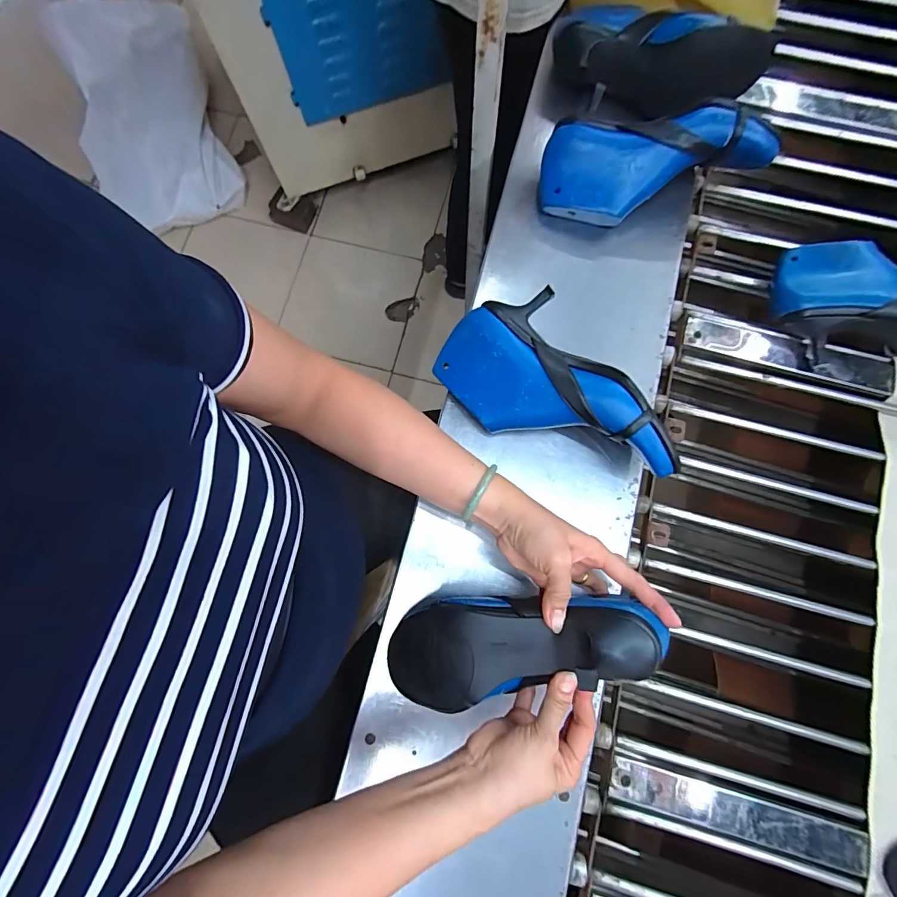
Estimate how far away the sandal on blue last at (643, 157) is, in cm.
50.7
